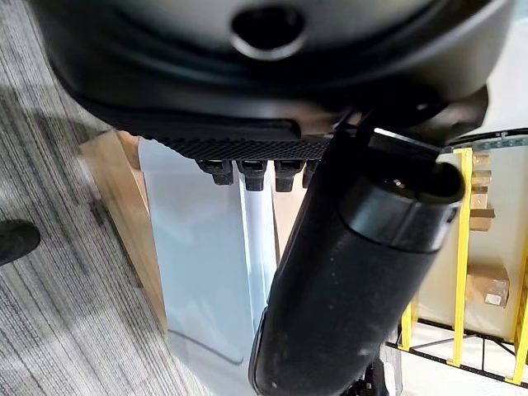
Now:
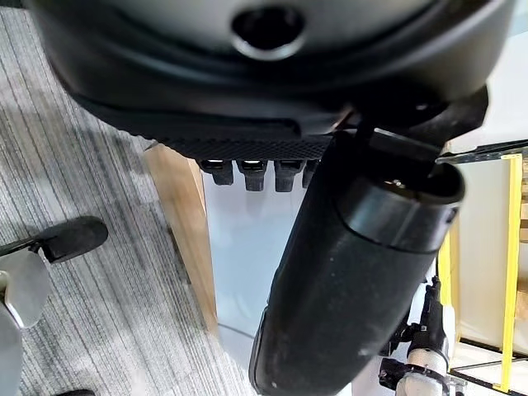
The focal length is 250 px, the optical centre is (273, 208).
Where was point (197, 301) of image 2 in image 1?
[151, 304]
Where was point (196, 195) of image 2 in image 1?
[142, 193]
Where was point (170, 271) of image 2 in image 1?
[117, 274]
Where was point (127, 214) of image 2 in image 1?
[63, 216]
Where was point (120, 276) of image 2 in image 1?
[58, 284]
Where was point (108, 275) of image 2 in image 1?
[44, 283]
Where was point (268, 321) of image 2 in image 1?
on the gripper
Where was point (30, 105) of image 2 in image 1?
out of view
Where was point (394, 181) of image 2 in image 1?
on the gripper
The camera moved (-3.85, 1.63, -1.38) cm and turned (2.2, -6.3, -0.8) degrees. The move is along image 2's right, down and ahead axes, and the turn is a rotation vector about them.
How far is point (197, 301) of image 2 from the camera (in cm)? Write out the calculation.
Same point in image 1: (151, 304)
Lens distortion: small
Corrected for the turn = (151, 304) rotated by (-2.2, 6.3, 0.8) degrees = (181, 309)
Parallax in x = 181 - 197 = -16 px
Pixels from centre = 181 - 273 = -92 px
Depth = (focal length * move right - pixels from centre * move ahead) / parallax = (250 * (-3.85) - (-92) * (-1.38)) / (-16) = (-962.5 - 126.96) / (-16) = -1089.46 / (-16) = 68.1 cm
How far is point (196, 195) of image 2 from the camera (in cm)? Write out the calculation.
Same point in image 1: (142, 193)
Lens distortion: small
Corrected for the turn = (142, 193) rotated by (-2.2, 6.3, 0.8) degrees = (176, 202)
Parallax in x = 176 - 196 = -20 px
Pixels from centre = 176 - 273 = -97 px
Depth = (focal length * move right - pixels from centre * move ahead) / parallax = (250 * (-3.85) - (-97) * (-1.38)) / (-20) = (-962.5 - 133.86) / (-20) = -1096.36 / (-20) = 54.8 cm
